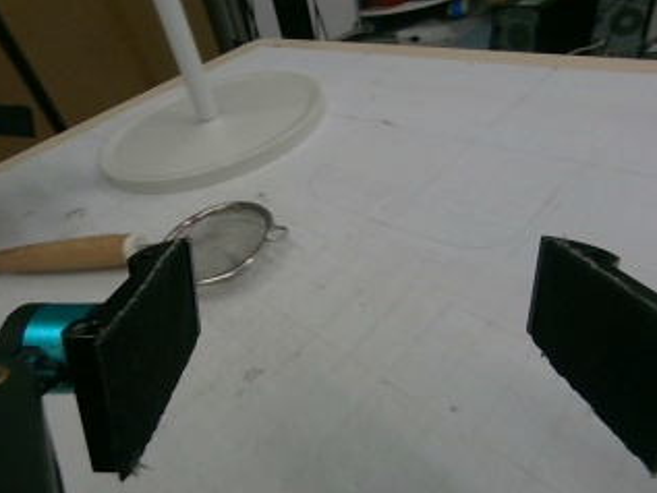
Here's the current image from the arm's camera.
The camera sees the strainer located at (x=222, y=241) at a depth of 0.275 m.
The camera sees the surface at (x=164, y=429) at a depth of 0.182 m.
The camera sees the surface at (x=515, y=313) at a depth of 0.191 m.
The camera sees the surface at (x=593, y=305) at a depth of 0.081 m.
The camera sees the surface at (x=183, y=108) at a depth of 0.449 m.
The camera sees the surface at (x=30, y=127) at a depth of 0.333 m.
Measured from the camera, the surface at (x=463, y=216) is 0.247 m away.
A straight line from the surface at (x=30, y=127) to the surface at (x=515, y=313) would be 0.356 m long.
